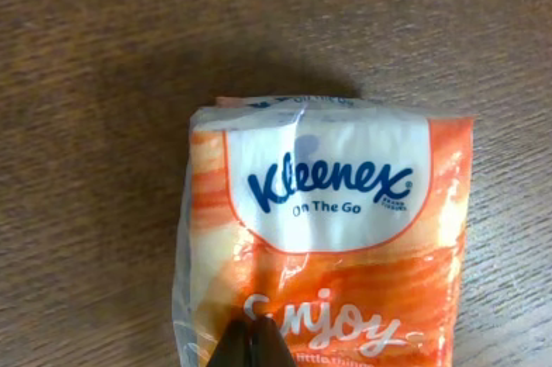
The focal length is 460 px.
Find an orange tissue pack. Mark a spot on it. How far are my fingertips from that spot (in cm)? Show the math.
Where the fingertips would meet: pixel (250, 343), depth: about 9.5 cm
Orange tissue pack: pixel (324, 266), depth: about 8.6 cm
Forward = object depth - fingertip depth = 8.6 - 9.5 = -0.9 cm
Right of the fingertips: about 1.4 cm
Down from the fingertips: about -1.8 cm
Straight-line distance = sqrt(forward^2 + right^2 + down^2) = sqrt((-0.9)^2 + 1.4^2 + (-1.8)^2) = 2.5 cm
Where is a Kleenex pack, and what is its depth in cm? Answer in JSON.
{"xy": [331, 238], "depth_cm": 8.5}
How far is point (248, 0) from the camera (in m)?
0.096
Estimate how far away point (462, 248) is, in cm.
8.9
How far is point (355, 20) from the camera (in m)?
0.105
